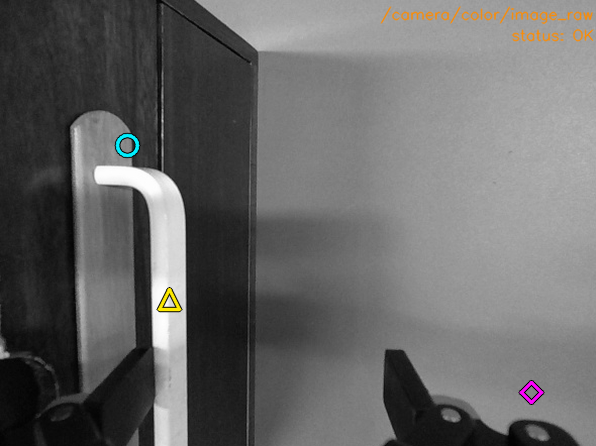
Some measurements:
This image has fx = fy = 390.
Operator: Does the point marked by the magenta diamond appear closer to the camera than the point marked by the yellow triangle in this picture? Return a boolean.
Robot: False
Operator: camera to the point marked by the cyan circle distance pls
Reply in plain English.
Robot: 16.1 centimeters from the camera.
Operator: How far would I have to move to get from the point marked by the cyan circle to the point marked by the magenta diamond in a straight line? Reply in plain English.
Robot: Best guess: 27.6 centimeters.
